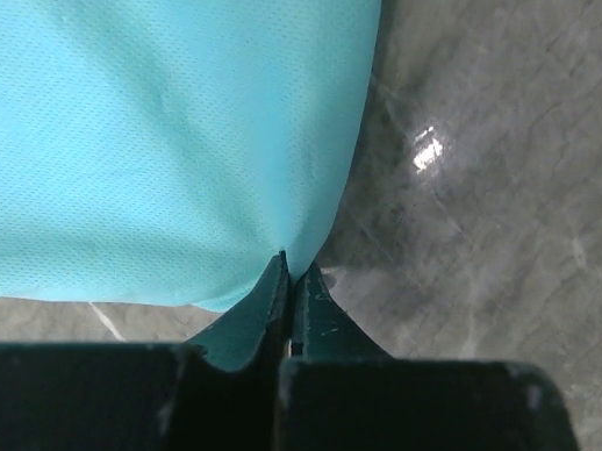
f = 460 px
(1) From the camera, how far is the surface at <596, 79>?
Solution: ~12.1 centimeters.
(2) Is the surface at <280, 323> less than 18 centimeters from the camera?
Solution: Yes.
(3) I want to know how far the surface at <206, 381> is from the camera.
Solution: ~4.2 centimeters.
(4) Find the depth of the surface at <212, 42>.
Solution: ~12.7 centimeters.
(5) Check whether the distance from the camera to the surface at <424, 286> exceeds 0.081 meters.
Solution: Yes.
